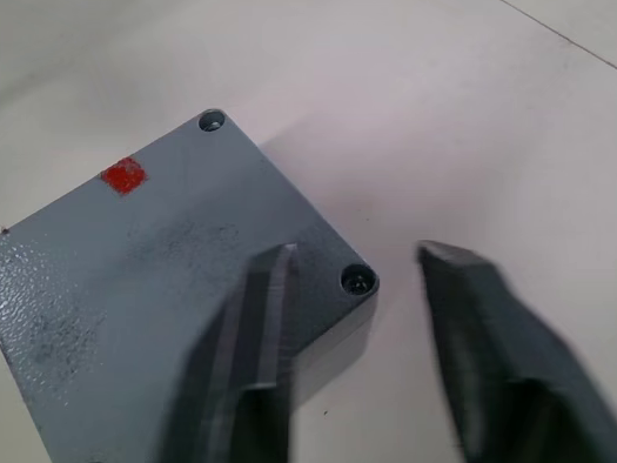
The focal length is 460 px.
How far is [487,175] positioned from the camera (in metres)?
0.172

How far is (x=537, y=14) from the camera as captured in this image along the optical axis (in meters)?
0.214

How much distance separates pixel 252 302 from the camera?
0.280 ft

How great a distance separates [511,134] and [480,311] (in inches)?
5.19

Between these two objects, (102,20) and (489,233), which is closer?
(489,233)

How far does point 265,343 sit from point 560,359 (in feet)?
0.141

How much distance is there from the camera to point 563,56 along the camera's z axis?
19.9cm

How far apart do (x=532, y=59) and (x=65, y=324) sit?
0.674ft

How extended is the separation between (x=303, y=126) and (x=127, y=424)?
133 mm

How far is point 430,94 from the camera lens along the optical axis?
0.195 metres

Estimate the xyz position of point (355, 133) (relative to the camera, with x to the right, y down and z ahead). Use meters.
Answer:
(0.019, -0.040, 0.188)

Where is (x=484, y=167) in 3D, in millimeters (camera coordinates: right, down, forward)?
(67, -24, 174)

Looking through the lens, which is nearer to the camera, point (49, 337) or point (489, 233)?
point (49, 337)

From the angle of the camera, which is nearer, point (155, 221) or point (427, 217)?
point (155, 221)

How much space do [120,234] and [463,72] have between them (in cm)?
15.8

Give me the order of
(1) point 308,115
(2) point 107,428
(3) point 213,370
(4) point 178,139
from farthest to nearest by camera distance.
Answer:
(1) point 308,115, (4) point 178,139, (2) point 107,428, (3) point 213,370

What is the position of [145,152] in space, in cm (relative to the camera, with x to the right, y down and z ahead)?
(-4.6, -2.2, 13.1)

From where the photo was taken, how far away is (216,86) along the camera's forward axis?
207 mm

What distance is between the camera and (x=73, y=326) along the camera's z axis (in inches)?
4.19

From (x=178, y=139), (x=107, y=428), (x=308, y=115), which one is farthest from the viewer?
(x=308, y=115)

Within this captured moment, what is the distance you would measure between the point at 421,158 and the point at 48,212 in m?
0.128

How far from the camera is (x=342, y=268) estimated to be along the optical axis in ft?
0.340

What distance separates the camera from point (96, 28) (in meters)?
0.236
